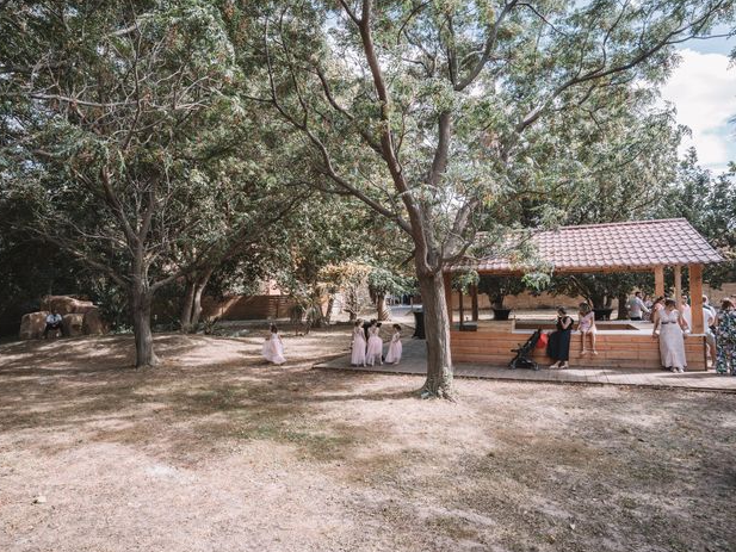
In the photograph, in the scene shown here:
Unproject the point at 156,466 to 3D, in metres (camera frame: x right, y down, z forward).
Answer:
(-2.71, 2.44, 5.86)

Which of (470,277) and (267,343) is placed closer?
(470,277)

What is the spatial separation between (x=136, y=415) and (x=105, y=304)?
15.0 m

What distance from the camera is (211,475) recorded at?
5.56 m

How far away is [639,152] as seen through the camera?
8.72 meters

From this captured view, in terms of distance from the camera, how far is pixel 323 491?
509 cm

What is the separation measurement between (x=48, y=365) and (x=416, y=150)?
1269cm

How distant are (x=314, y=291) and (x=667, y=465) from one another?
16.2 m

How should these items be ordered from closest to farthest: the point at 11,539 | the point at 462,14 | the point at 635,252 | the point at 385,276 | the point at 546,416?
1. the point at 11,539
2. the point at 546,416
3. the point at 462,14
4. the point at 635,252
5. the point at 385,276

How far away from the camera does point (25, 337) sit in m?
18.1

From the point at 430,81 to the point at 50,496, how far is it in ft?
26.1

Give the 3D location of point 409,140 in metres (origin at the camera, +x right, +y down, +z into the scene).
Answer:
(0.92, -3.02, 10.21)

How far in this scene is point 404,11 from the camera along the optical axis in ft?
29.2

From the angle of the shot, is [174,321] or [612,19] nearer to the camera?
[612,19]

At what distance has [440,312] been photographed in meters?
9.28

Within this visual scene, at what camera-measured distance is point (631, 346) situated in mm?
11514

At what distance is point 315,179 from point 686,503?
8.98 metres

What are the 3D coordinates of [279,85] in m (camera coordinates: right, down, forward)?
(-1.85, -3.99, 9.60)

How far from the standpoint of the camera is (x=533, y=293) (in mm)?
22923

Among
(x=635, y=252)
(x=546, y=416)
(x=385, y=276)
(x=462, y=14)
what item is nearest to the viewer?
(x=546, y=416)

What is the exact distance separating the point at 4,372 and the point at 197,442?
32.9ft

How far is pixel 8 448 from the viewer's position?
665 centimetres
